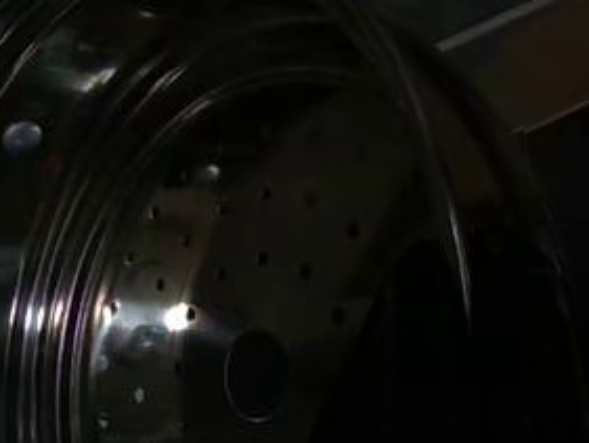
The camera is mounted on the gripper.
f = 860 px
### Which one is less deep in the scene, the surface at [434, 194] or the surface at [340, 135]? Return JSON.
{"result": "surface at [434, 194]"}

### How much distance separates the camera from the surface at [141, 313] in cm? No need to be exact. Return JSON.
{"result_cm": 21}

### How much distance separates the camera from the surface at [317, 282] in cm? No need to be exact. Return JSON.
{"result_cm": 18}

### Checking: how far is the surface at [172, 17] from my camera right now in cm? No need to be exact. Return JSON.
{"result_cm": 18}

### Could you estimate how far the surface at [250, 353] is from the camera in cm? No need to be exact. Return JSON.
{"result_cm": 19}

